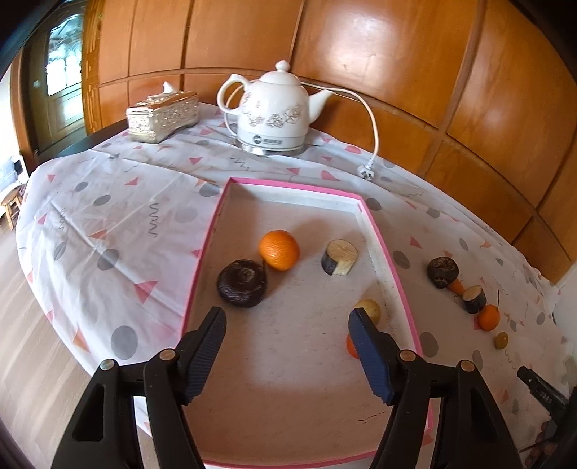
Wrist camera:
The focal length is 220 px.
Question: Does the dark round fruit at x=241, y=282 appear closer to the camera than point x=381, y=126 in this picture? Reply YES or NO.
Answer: YES

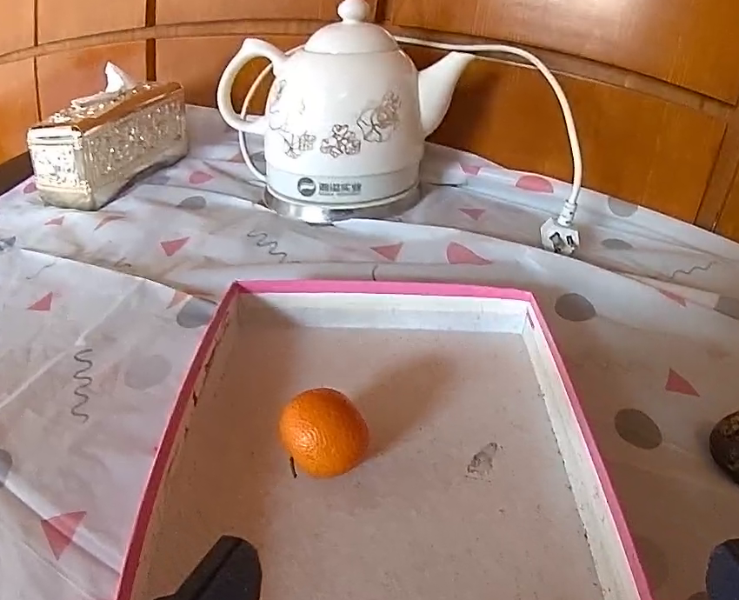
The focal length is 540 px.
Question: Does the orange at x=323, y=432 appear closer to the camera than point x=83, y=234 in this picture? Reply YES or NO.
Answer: YES

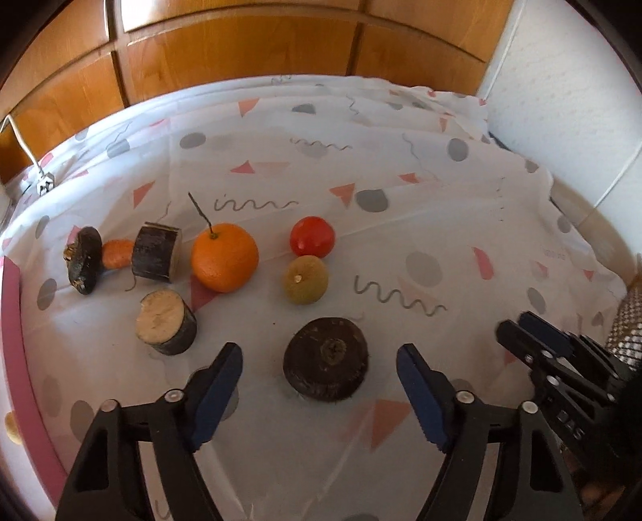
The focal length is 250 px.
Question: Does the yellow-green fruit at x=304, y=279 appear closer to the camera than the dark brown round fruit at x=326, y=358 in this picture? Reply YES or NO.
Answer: NO

